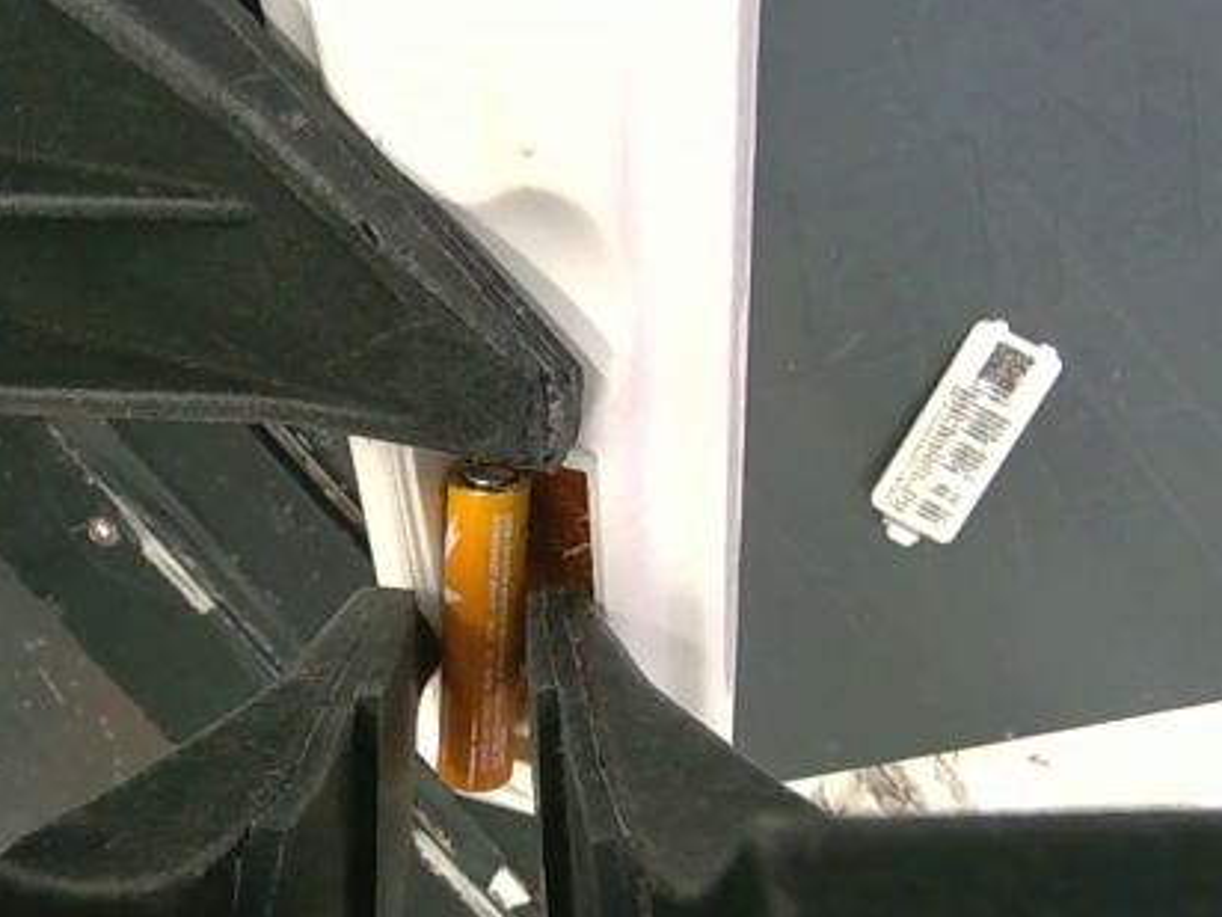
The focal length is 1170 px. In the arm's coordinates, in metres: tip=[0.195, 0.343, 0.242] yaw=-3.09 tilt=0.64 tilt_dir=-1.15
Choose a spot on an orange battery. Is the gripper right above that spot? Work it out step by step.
Orange battery: pixel (484, 595)
Where the gripper would land: (473, 608)
Offset right in the picture ~ 0.003 m
Offset up in the picture ~ 0.006 m
Picture right, in the arm's axes = (cos(yaw), sin(yaw)) = (cos(-3.09), sin(-3.09)) = (-0.999, -0.052)
Picture up, in the arm's axes = (-sin(yaw), cos(yaw)) = (0.052, -0.999)
Move = offset right * picture right + offset up * picture up = 0.003 * (-0.999, -0.052) + 0.006 * (0.052, -0.999) = (-0.003, -0.006) m
New position = tip + move = (0.195, 0.343) + (-0.003, -0.006) = (0.192, 0.337) m
Length of the move = sqrt((-0.003)**2 + (-0.006)**2) = 0.007 m
Lined up (within 0.02 m)? 0.007 < 0.02, so yes
